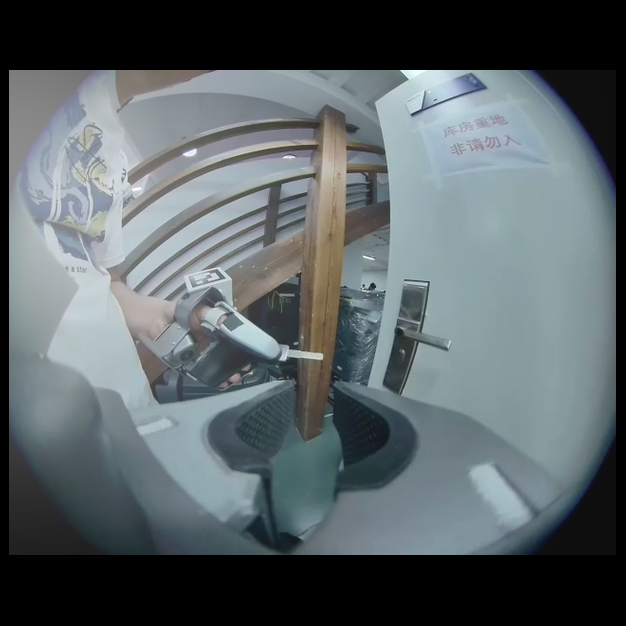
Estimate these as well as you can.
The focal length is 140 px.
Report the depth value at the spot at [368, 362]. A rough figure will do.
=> 112 cm
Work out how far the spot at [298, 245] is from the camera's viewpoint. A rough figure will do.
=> 69 cm
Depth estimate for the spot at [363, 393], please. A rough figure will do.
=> 8 cm
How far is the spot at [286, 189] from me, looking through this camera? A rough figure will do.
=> 163 cm
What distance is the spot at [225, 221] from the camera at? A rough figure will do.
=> 141 cm
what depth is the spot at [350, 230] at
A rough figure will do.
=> 81 cm
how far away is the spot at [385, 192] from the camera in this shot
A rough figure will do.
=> 235 cm
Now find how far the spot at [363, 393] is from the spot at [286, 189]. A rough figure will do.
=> 238 cm
